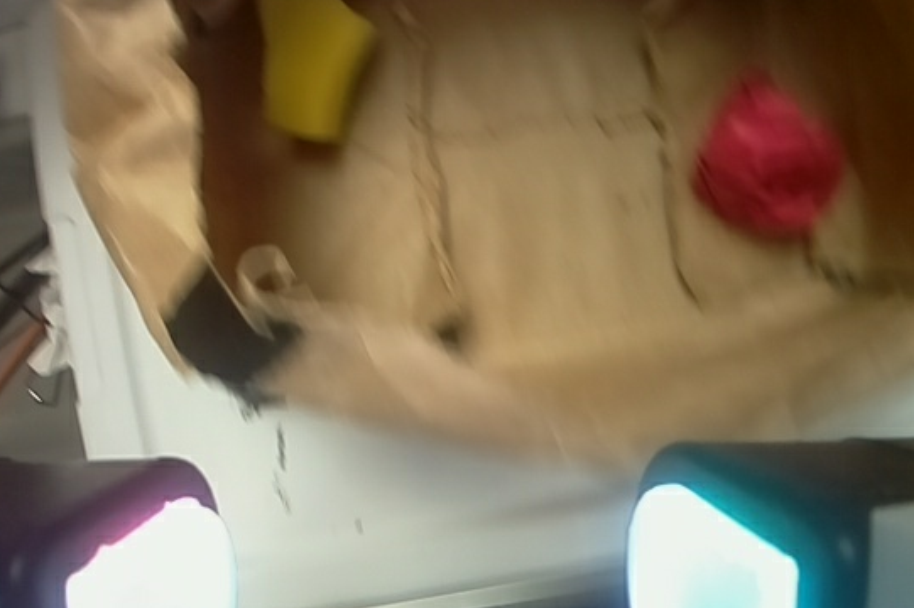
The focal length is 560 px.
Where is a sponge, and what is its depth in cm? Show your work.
Pixel: (320, 43)
Edges: (266, 59), (367, 59)
Apparent span = 367 - 266 = 101 px
Actual span ≈ 4.6 cm
Distance = focal length · actual span / apparent span = 560 · 4.6 / 101 = 25.5 cm
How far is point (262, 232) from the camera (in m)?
0.26
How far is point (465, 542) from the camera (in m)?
0.24
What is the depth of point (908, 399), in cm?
22.4
